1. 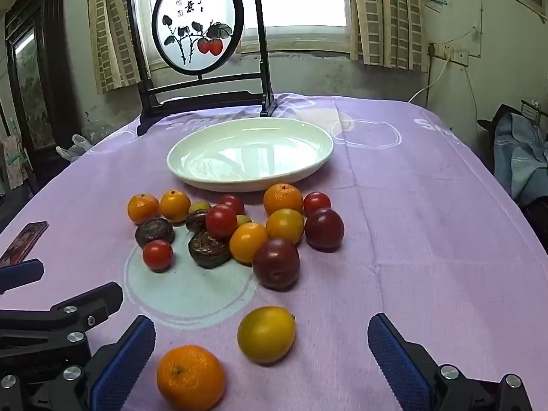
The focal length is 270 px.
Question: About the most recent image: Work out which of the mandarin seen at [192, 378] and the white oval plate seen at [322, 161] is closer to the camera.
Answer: Comparing the mandarin seen at [192, 378] with the white oval plate seen at [322, 161], the nearer to the camera is the mandarin.

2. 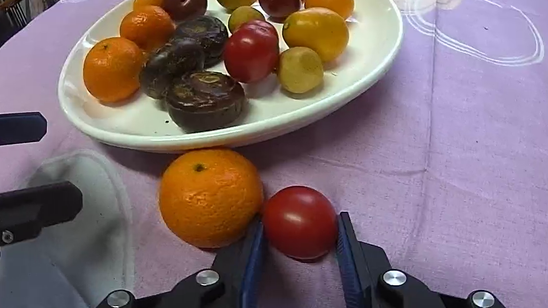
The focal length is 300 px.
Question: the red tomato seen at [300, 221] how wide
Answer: Width-wise, the red tomato seen at [300, 221] comes in at 2.8cm.

